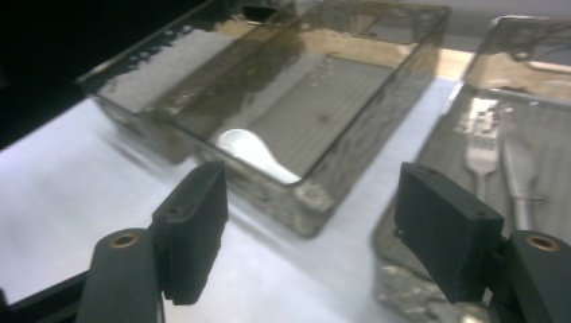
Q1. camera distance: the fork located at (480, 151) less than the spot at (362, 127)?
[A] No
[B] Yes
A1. A

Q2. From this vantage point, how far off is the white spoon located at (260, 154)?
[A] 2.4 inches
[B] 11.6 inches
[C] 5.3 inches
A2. B

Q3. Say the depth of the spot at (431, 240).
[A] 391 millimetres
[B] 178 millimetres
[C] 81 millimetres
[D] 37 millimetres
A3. C

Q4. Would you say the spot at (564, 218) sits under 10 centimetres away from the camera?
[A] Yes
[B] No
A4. B

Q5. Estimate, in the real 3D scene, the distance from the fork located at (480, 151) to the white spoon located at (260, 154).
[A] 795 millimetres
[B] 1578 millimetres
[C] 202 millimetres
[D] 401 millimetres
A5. C

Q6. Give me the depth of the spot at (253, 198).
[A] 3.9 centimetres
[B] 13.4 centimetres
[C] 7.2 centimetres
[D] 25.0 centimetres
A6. D

